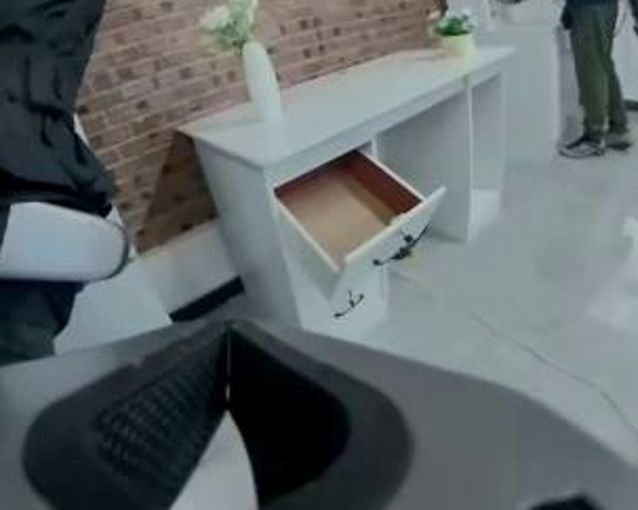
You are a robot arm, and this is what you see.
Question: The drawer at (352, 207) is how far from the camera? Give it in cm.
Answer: 83.0 cm

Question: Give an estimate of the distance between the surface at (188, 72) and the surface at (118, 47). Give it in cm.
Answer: 24.8 cm

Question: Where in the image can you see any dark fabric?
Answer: (34, 49)

